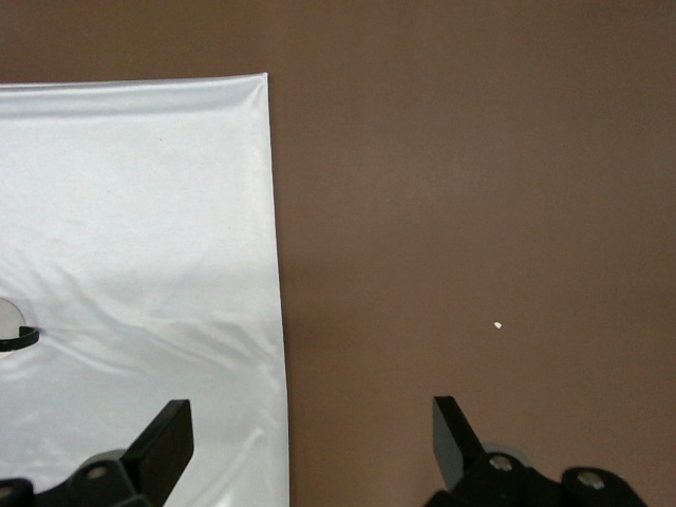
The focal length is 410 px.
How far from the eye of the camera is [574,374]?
1.912ft

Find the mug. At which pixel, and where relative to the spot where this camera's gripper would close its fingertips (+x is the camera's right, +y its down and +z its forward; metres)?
(8, 316), offset (-0.443, 0.024, 0.391)

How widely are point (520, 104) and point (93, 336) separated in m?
0.676

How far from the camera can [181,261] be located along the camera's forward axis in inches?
22.38

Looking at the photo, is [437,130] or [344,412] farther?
[344,412]

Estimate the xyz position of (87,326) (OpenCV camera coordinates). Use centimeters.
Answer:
(-36.1, 10.2, 57.7)

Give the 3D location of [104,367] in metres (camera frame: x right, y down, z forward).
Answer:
(-0.340, 0.161, 0.582)

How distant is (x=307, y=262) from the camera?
0.569 m

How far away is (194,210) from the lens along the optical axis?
0.562 metres

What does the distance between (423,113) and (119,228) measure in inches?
17.55

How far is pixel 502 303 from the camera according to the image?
57.4 cm

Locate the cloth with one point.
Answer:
(138, 211)

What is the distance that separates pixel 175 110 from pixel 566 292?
23.43 inches

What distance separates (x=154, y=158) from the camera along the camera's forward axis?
555mm

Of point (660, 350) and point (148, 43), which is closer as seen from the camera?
point (148, 43)

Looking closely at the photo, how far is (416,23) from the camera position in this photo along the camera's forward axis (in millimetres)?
540

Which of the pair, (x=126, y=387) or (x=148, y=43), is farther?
(x=126, y=387)

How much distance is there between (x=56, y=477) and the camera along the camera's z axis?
0.598 m

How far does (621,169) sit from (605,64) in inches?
5.58
